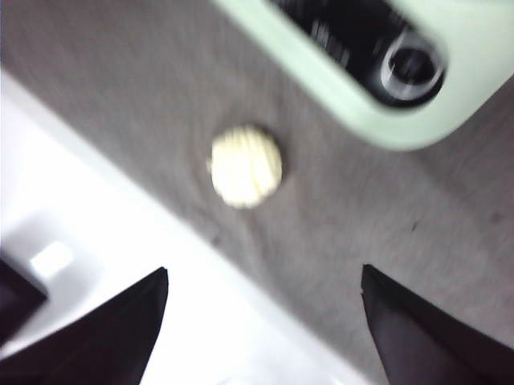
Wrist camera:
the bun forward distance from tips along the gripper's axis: 14.2 cm
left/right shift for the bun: Left 1.2 cm
